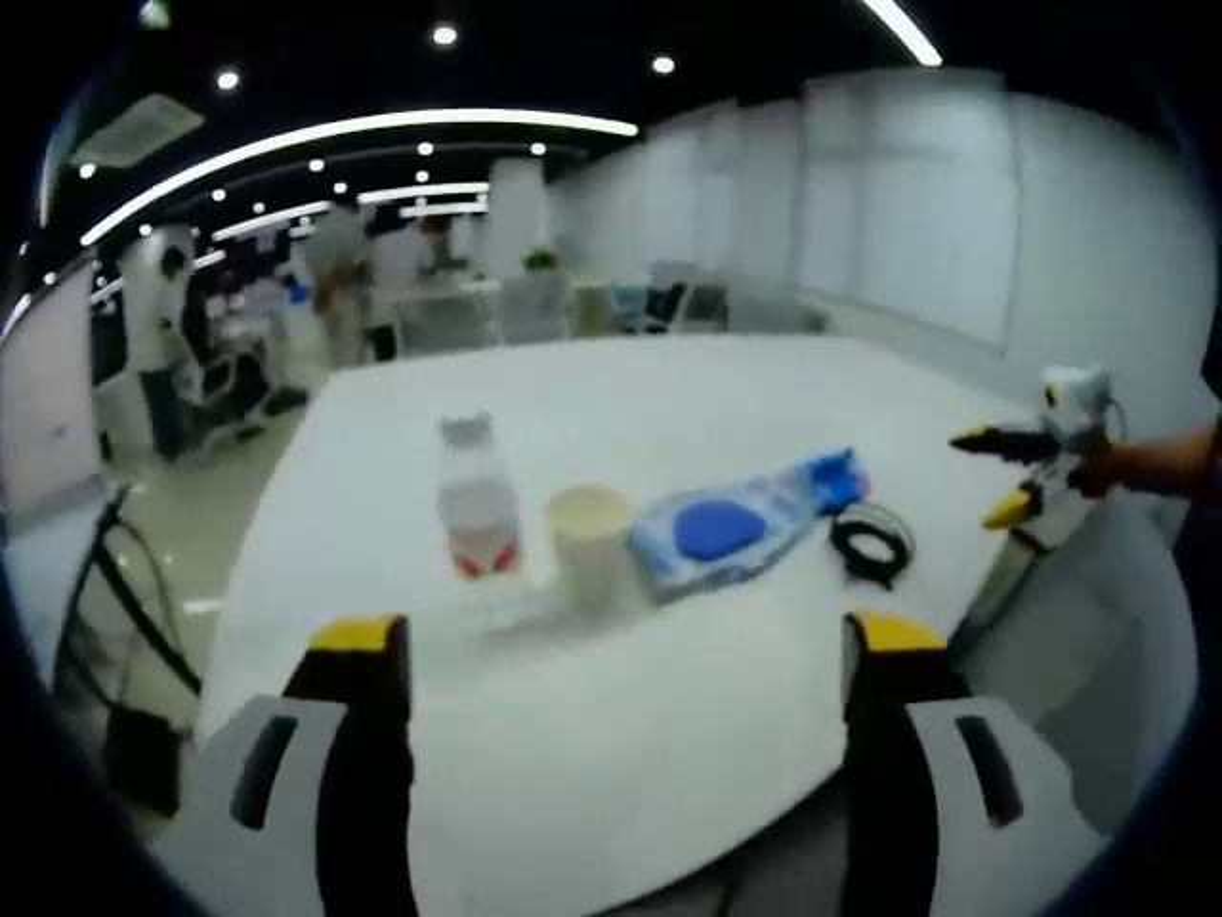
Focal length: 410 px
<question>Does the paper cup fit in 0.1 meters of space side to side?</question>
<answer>yes</answer>
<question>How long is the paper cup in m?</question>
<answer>0.105 meters</answer>
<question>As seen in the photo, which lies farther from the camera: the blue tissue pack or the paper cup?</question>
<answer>the blue tissue pack</answer>
